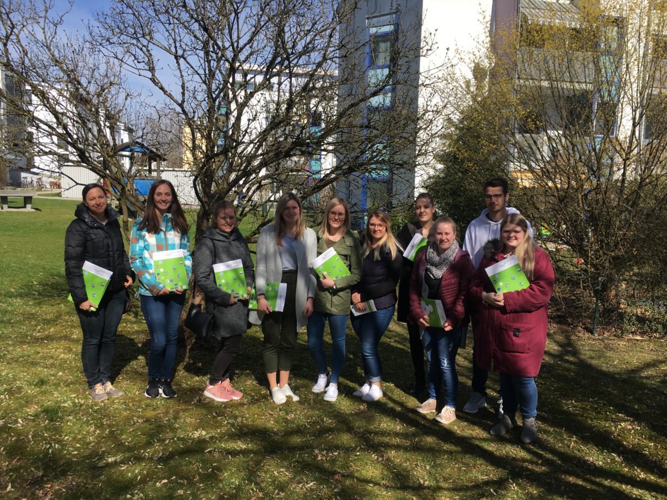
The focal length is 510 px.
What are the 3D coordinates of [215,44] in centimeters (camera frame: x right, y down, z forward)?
(-127, -222, 552)

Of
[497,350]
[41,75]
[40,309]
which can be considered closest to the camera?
[497,350]

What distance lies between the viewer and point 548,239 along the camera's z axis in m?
10.2

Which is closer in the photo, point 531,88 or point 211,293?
point 211,293

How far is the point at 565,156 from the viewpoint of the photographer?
9680 millimetres

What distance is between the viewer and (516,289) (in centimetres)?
417

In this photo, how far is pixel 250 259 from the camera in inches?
197

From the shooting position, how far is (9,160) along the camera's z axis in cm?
600

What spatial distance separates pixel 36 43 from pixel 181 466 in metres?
4.91

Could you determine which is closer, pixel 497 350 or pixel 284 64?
pixel 497 350

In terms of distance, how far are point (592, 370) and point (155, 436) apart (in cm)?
582

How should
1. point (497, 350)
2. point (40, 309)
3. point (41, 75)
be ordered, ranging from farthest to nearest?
point (40, 309)
point (41, 75)
point (497, 350)

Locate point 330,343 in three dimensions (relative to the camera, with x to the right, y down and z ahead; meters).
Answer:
(-0.05, 1.41, 7.75)

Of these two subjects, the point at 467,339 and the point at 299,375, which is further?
the point at 467,339

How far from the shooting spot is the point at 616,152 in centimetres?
930

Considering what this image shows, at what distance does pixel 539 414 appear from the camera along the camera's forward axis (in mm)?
5211

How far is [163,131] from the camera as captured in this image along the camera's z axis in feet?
23.0

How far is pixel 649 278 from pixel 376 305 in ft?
20.5

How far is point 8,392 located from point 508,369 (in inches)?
184

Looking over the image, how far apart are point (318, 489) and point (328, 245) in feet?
7.31

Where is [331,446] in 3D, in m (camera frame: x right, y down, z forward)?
(-0.02, 1.64, 4.26)

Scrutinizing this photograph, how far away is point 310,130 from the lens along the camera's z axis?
19.1 feet

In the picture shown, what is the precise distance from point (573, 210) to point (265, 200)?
6.18 meters
